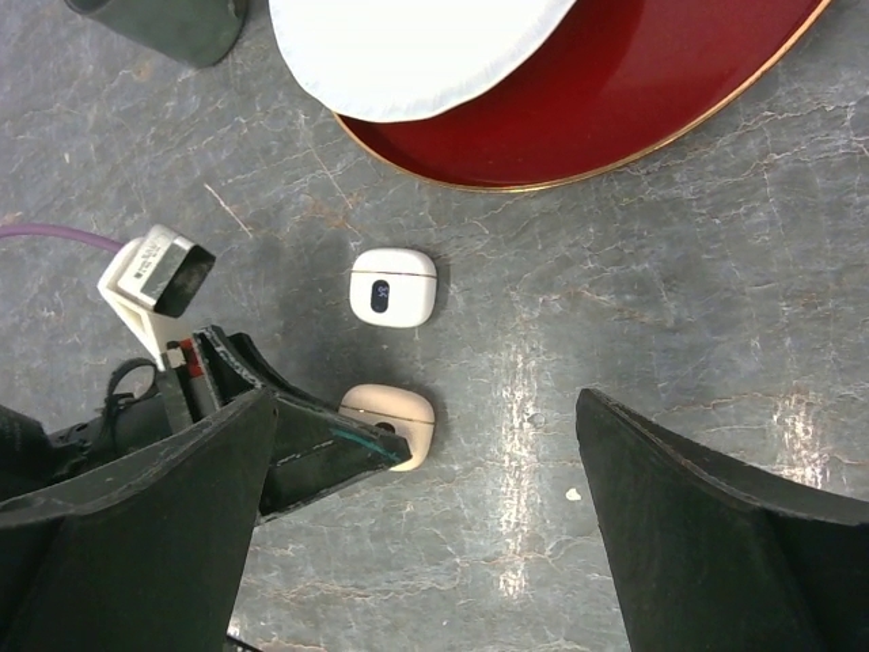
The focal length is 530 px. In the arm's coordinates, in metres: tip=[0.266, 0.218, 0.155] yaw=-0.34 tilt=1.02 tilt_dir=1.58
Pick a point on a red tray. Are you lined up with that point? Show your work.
Red tray: at (629, 74)
Spot straight below the gripper: (560, 382)
Error right in the picture ≈ 0.039 m
Error up in the picture ≈ 0.151 m
Picture right, in the arm's axes = (cos(yaw), sin(yaw)) = (cos(-0.34), sin(-0.34)) = (0.943, -0.333)
Picture up, in the arm's axes = (-sin(yaw), cos(yaw)) = (0.333, 0.943)
Move = error right × picture right + error up × picture up = 0.039 × (0.943, -0.333) + 0.151 × (0.333, 0.943) = (0.087, 0.129) m
Goal = tip + move = (0.266, 0.218) + (0.087, 0.129) = (0.353, 0.347) m
Distance to move = √(0.087² + 0.129²) = 0.156 m
Lined up (within 0.02 m)? 0.156 ≥ 0.02, so no
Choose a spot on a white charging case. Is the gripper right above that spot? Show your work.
White charging case: at (390, 408)
Spot straight below the gripper: (560, 382)
Error right in the picture ≈ -0.090 m
Error up in the picture ≈ -0.015 m
Picture right, in the arm's axes = (cos(yaw), sin(yaw)) = (cos(-0.34), sin(-0.34)) = (0.943, -0.333)
Picture up, in the arm's axes = (-sin(yaw), cos(yaw)) = (0.333, 0.943)
Move = error right × picture right + error up × picture up = -0.090 × (0.943, -0.333) + (-0.015) × (0.333, 0.943) = (-0.090, 0.016) m
Goal = tip + move = (0.266, 0.218) + (-0.090, 0.016) = (0.176, 0.234) m
Distance to move = √((-0.090)² + 0.016²) = 0.091 m
Lined up (within 0.02 m)? 0.091 ≥ 0.02, so no
